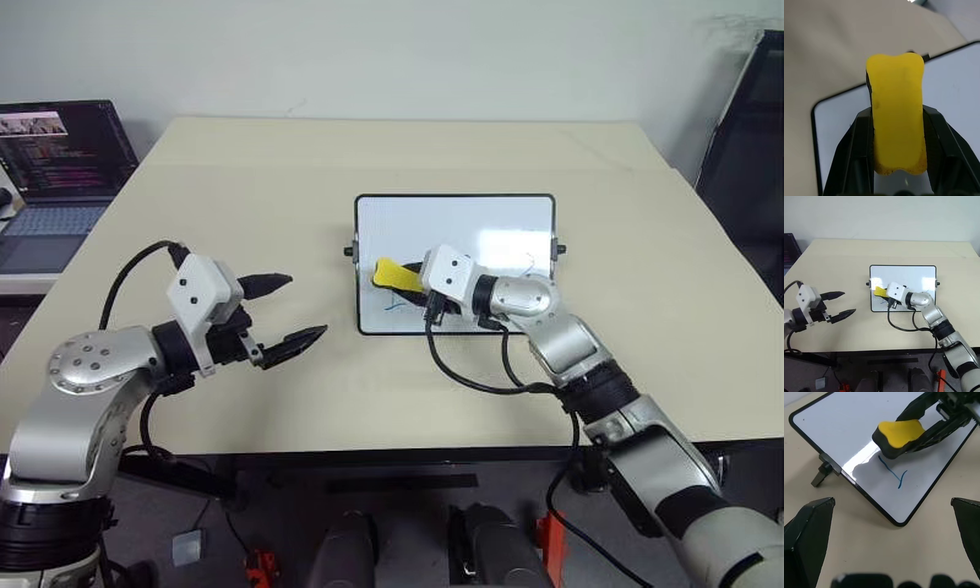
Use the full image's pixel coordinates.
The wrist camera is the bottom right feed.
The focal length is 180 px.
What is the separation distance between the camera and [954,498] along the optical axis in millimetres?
107

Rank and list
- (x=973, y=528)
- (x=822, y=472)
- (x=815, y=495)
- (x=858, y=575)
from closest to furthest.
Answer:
(x=858, y=575) < (x=973, y=528) < (x=822, y=472) < (x=815, y=495)

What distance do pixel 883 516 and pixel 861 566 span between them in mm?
65

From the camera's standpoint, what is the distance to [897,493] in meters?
0.228

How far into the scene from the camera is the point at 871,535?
0.218 metres

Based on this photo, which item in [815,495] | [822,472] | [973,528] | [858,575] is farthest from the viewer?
[815,495]

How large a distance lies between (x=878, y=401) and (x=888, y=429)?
0.105 m

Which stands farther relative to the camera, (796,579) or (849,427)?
(849,427)

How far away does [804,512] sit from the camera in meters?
0.072

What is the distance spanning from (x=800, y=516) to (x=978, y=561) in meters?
0.078

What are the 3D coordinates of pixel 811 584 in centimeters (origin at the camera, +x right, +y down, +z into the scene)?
(-2.7, 3.7, 6.8)

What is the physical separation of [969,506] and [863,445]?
0.549ft

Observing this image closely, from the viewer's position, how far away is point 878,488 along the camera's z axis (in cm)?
22.0

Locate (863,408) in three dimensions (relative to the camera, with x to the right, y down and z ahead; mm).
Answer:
(-26, -112, 241)

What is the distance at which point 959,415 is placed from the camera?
19.0 cm

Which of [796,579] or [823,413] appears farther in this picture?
[823,413]

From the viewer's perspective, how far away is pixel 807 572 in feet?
0.215

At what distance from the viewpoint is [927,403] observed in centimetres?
20.7

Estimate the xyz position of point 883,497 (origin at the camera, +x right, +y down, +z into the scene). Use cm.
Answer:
(0.2, 0.9, 21.9)

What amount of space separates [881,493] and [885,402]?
140mm

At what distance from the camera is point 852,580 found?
0.050 meters

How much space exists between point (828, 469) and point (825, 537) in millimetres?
125

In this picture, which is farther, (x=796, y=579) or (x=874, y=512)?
(x=874, y=512)
